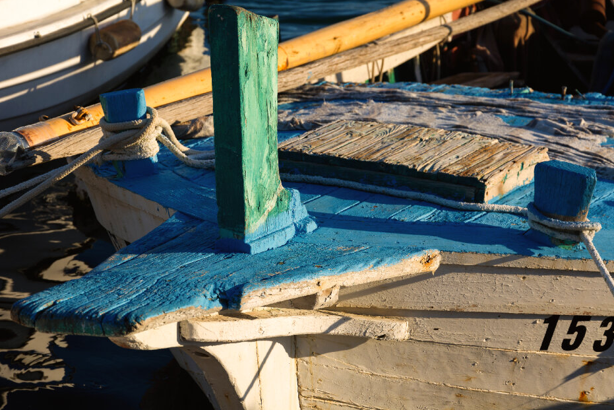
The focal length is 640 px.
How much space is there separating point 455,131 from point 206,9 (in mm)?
10966

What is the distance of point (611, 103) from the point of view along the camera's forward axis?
12.9 feet

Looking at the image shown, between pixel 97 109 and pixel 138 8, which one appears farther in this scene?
pixel 138 8

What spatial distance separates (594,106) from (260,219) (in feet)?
8.41

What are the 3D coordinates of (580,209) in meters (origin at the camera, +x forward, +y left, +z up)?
(2.16, -0.92, -0.02)

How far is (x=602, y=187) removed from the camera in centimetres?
288

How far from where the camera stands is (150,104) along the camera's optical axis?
12.9ft

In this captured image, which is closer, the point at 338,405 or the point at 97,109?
the point at 338,405

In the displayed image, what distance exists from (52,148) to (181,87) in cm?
109

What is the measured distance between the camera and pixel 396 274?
213cm

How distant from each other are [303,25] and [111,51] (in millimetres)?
4798

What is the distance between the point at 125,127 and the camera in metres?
2.85

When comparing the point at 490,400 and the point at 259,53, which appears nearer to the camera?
the point at 259,53

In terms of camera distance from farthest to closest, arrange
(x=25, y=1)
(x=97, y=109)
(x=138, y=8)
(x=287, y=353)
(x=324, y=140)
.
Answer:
1. (x=138, y=8)
2. (x=25, y=1)
3. (x=97, y=109)
4. (x=324, y=140)
5. (x=287, y=353)

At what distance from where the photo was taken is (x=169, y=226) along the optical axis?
2451 mm

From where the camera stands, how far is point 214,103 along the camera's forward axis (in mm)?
2005

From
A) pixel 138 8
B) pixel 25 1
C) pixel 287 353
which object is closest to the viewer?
pixel 287 353

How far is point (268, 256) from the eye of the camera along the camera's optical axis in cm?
215

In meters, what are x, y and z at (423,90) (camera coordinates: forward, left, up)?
(4.31, -0.78, 0.76)

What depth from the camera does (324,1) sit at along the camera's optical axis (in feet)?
40.6

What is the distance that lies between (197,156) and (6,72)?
3875mm

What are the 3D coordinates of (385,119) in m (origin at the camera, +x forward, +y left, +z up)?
(3.69, -0.45, 0.49)

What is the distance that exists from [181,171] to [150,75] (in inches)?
250
